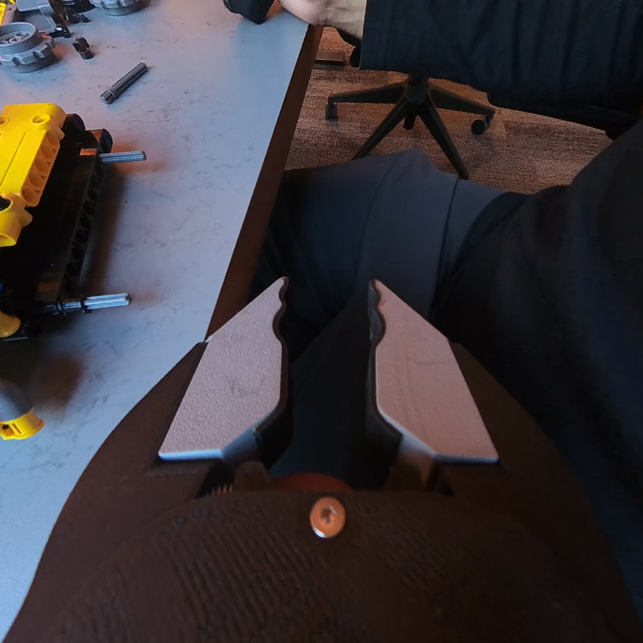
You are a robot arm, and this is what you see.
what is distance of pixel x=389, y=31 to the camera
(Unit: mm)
207 mm.
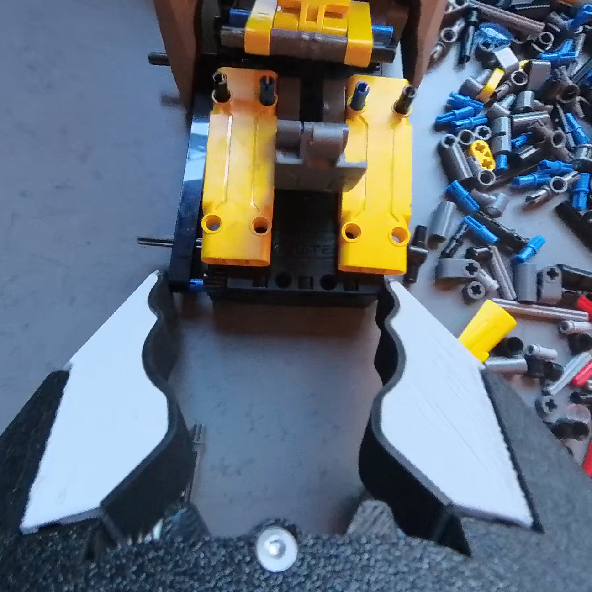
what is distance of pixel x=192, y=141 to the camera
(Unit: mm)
144 mm.
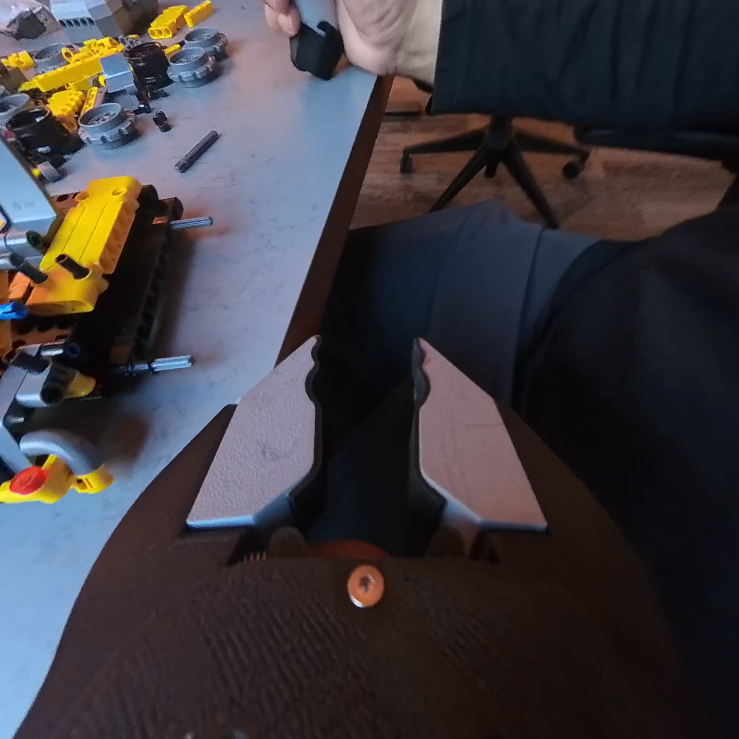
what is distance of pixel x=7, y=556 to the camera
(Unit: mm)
105 mm.
